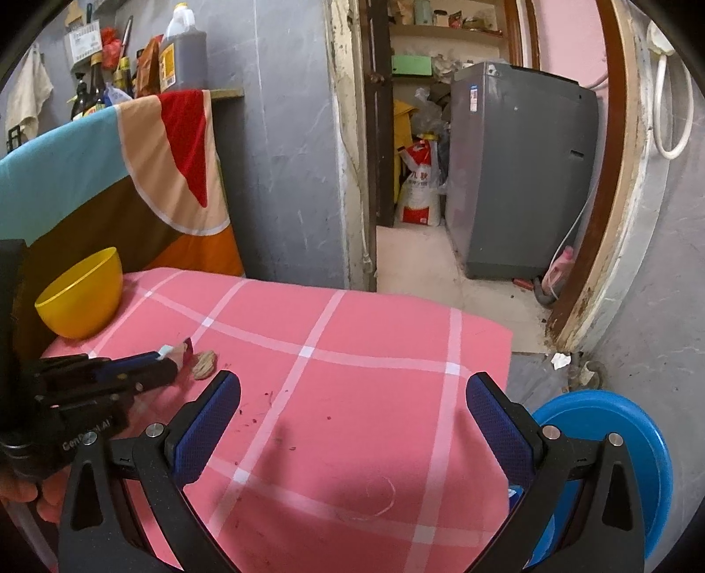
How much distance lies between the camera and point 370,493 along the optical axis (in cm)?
10.4

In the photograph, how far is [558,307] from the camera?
0.69m

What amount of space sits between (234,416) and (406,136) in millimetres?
1386

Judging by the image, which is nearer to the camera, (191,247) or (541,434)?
(541,434)

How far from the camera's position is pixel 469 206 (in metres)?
0.86

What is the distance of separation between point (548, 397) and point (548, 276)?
481mm

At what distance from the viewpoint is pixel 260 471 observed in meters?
0.12

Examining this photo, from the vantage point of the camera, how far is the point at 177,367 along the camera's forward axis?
0.16 metres

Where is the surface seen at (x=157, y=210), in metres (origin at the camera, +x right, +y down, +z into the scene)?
(-0.296, -0.127, 0.323)

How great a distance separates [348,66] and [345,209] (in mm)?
310

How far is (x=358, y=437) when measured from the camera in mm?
131

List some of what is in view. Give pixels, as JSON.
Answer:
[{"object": "blue basin", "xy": [643, 432]}]

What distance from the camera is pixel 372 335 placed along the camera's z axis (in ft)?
0.63

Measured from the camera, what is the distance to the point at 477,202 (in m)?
0.79

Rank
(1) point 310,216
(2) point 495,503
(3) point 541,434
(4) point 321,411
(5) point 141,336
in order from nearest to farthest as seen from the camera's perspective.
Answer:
(3) point 541,434 < (2) point 495,503 < (4) point 321,411 < (5) point 141,336 < (1) point 310,216

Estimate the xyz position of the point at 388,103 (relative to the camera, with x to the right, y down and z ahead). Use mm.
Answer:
(175, -859, 995)

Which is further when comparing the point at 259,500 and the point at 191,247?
the point at 191,247

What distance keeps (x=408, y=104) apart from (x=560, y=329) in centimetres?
118.3
